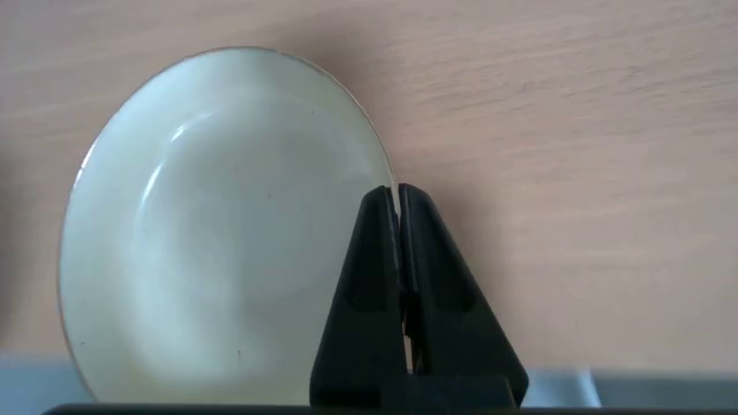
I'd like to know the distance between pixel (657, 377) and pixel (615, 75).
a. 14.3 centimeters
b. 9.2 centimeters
a.
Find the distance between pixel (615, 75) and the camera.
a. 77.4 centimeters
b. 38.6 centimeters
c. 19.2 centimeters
c.
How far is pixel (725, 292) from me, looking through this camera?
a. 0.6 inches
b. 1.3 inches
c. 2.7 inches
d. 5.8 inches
d.
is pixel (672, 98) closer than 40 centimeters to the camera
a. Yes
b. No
a.
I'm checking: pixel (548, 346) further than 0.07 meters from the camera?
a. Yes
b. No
a.
